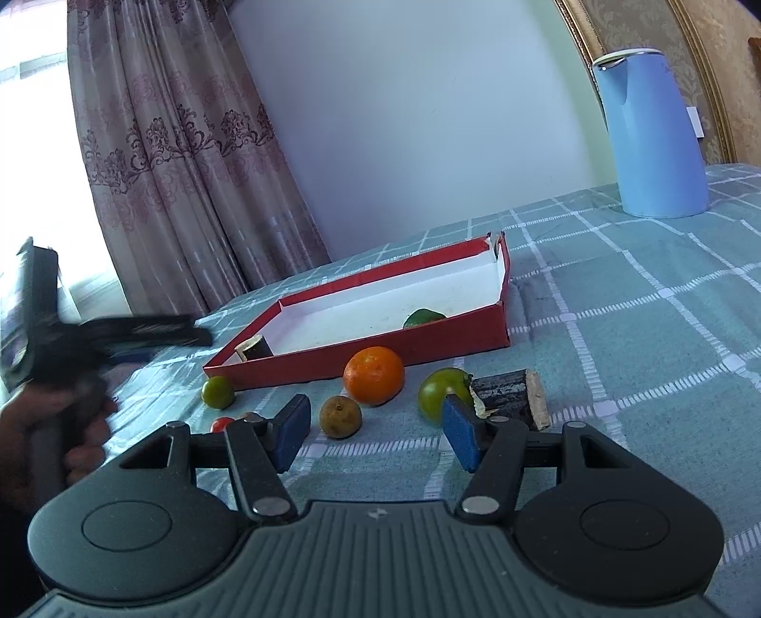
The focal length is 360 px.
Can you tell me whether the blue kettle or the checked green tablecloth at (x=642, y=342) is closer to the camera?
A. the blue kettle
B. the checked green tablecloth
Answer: B.
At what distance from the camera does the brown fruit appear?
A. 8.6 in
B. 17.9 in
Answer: A.
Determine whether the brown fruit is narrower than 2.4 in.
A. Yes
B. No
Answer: A.
